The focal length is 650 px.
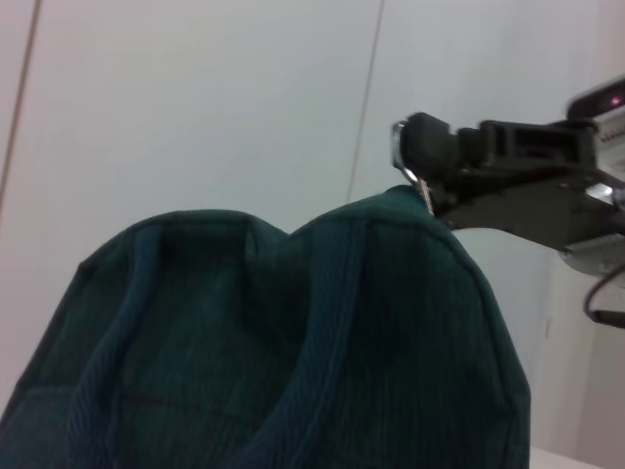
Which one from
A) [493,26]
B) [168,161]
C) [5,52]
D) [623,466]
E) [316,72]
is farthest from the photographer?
[623,466]

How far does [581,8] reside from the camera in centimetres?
112.9

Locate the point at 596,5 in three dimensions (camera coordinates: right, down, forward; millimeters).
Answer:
(509, -411, 1186)

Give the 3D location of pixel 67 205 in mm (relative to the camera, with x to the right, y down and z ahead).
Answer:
(-171, -20, 461)

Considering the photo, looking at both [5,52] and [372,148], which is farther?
[372,148]

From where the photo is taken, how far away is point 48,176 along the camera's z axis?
449 millimetres

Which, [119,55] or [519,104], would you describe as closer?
[119,55]

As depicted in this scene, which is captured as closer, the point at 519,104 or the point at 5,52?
the point at 5,52

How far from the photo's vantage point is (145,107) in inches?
19.67

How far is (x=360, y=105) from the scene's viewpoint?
697 mm

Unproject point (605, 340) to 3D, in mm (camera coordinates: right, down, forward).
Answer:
(624, 226, 1405)

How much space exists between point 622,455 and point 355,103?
1.07 meters

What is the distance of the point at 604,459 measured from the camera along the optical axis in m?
1.37

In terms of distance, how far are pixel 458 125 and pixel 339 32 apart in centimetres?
26.6

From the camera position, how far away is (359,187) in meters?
0.71

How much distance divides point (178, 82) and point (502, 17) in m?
0.57

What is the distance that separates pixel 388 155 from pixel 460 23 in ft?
0.72

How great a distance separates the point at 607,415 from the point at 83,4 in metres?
1.32

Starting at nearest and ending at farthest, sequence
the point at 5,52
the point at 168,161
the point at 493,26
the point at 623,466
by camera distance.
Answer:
the point at 5,52 < the point at 168,161 < the point at 493,26 < the point at 623,466

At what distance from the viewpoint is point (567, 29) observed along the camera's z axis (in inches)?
43.04

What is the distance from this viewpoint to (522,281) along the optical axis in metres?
1.08

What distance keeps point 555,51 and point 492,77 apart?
22.6 centimetres

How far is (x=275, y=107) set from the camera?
1.972ft
